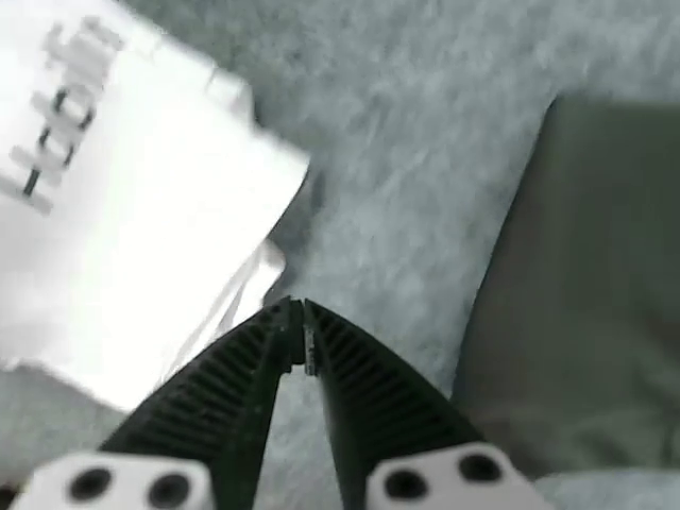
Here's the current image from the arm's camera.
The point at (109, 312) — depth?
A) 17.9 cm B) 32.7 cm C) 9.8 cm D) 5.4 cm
A
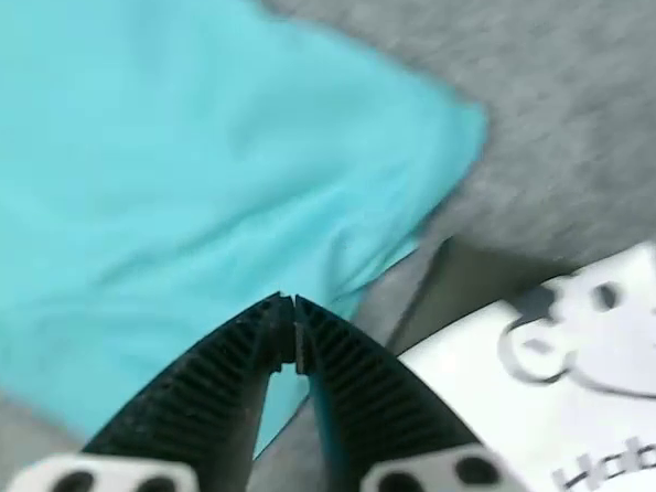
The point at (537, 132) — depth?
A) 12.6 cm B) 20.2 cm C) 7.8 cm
B
